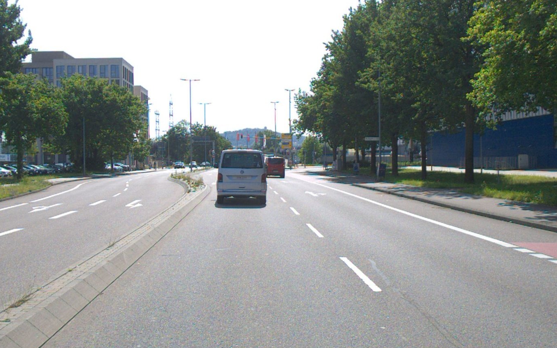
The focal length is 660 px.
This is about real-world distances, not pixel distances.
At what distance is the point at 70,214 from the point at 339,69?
39612mm

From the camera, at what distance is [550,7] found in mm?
18179

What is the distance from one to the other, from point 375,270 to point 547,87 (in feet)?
74.4

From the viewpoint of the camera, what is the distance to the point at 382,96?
50.2 meters

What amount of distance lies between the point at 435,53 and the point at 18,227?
84.8ft

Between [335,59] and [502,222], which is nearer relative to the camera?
[502,222]

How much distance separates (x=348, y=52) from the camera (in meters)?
57.1

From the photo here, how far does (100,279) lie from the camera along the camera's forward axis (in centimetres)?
800

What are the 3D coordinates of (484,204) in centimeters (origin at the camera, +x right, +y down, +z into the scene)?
(704, 99, 2274)

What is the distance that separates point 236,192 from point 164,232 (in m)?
9.46

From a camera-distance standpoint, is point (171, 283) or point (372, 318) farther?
point (171, 283)

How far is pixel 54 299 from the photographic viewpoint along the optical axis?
258 inches

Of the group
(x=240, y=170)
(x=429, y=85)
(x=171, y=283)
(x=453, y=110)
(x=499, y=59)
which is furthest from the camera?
(x=453, y=110)

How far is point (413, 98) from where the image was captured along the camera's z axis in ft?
160

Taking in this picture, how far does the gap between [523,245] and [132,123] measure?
227 feet

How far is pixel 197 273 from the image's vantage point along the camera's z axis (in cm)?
921

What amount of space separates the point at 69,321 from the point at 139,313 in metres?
0.74

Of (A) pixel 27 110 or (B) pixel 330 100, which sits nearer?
(A) pixel 27 110

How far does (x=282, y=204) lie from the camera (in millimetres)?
24492

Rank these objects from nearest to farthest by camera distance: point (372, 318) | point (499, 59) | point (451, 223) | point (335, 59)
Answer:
point (372, 318), point (451, 223), point (499, 59), point (335, 59)

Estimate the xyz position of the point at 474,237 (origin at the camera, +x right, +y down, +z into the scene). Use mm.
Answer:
(4150, 1277, 14077)

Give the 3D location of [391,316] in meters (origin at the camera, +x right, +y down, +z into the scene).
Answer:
(1.16, 1.40, 6.82)

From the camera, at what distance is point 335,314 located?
671cm
